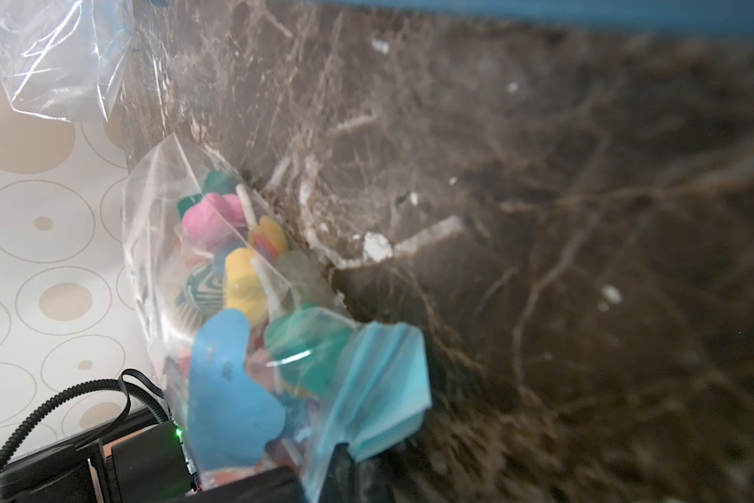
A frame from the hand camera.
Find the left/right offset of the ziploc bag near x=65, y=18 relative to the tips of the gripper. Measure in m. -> 0.172 meters left
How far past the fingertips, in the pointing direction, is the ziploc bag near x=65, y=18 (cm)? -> 17.3 centimeters
